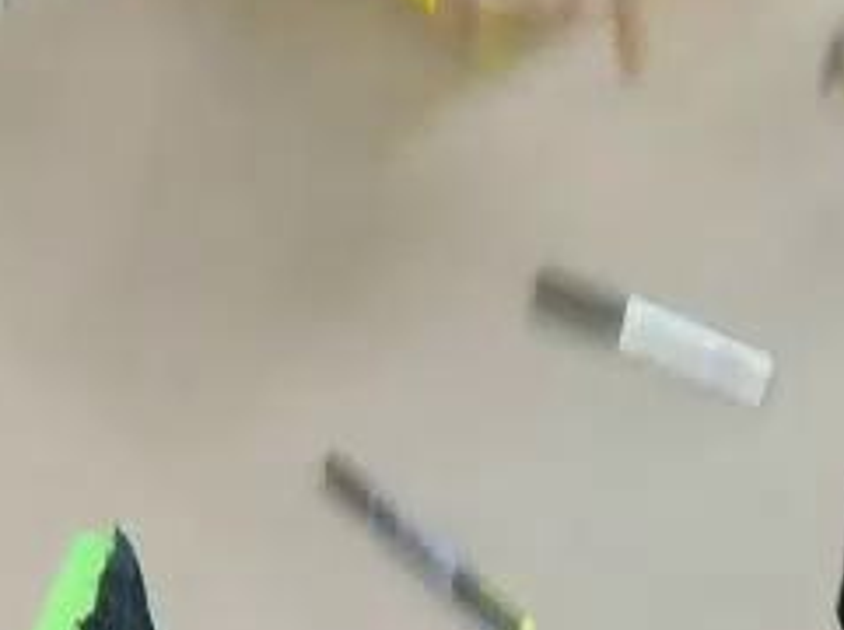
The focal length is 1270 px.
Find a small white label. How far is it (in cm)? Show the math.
Pixel: (670, 337)
Endpoints: (626, 320), (770, 385)
Apparent size = sqrt((770 - 626)**2 + (385 - 320)**2) = 158 px
Actual size ~ 8.6 cm
Distance from the camera = focal length * actual size / apparent size = 1270 * 8.6 / 158 = 69.1 cm
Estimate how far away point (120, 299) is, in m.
0.64
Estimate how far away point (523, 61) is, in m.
0.74
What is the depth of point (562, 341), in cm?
65.4
